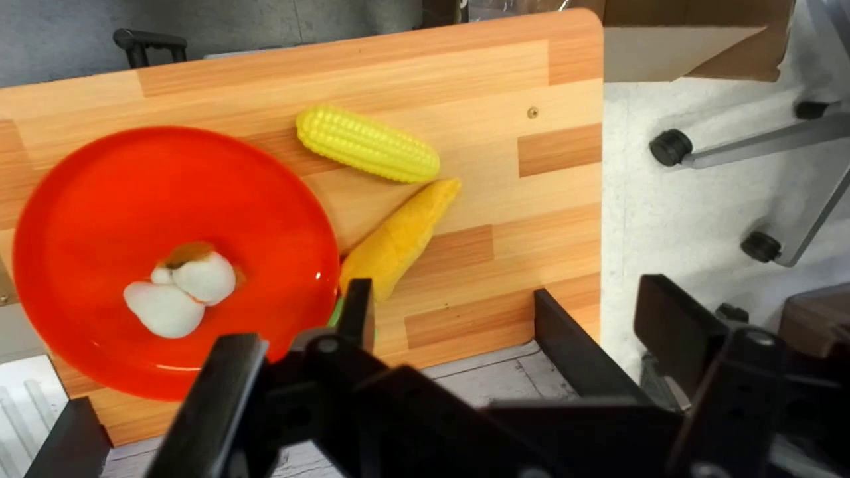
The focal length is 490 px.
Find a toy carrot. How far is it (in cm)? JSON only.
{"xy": [402, 239], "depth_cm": 31.3}
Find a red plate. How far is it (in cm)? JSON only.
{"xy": [167, 186], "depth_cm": 29.6}
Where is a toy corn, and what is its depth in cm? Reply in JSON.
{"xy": [368, 145], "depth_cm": 28.5}
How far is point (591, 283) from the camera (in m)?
0.38
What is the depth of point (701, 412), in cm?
8.6
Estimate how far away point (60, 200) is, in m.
0.28
